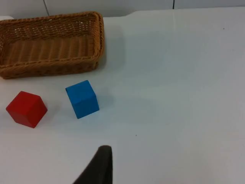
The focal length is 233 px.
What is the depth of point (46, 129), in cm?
47.3
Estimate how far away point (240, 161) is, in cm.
39.9
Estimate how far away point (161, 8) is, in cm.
73.4
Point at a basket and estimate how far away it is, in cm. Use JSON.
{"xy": [51, 43], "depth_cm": 63.7}
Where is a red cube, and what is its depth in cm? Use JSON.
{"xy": [26, 109], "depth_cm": 44.8}
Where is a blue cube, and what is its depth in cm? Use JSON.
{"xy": [82, 98], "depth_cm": 45.6}
